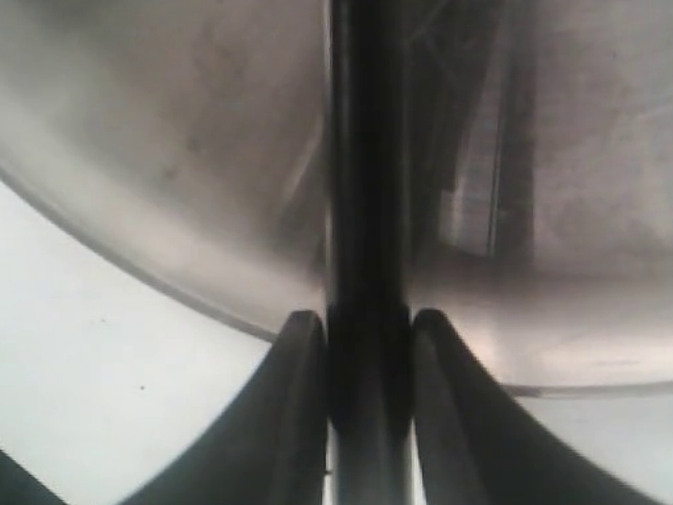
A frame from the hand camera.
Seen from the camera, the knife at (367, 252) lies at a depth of 11.2 cm.
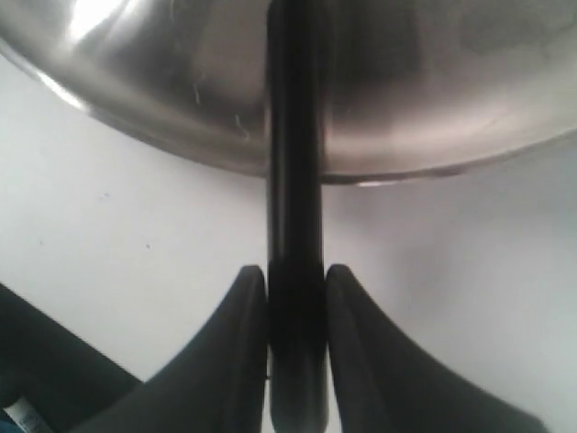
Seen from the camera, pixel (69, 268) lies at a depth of 16.9 cm.
